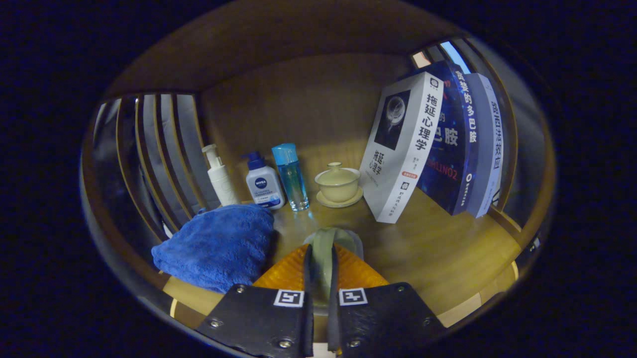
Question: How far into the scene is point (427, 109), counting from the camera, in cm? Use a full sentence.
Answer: The estimated depth of point (427, 109) from the camera is 15 cm.

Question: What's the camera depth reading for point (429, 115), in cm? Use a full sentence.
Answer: Looking through the camera, point (429, 115) is about 15 cm away.

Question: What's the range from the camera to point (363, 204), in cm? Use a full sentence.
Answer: Relative to the camera, point (363, 204) sits at a depth of 29 cm.

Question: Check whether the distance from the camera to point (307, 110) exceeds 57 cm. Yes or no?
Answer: No.

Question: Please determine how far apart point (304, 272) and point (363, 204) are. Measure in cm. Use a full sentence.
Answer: In the real scene, point (304, 272) and point (363, 204) are separated by 22 cm, point to point.

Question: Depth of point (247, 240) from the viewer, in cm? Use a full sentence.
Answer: The camera sees point (247, 240) at a depth of 17 cm.

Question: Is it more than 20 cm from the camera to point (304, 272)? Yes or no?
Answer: No.

